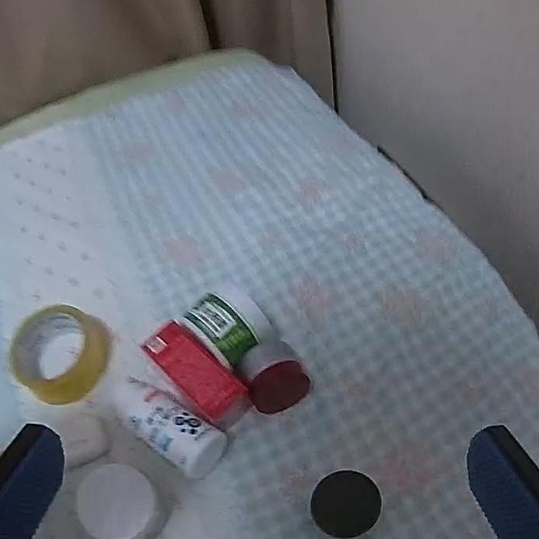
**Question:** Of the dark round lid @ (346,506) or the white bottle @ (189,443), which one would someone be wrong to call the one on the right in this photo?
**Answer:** the white bottle

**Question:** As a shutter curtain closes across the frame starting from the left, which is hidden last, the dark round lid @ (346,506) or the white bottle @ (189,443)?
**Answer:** the dark round lid

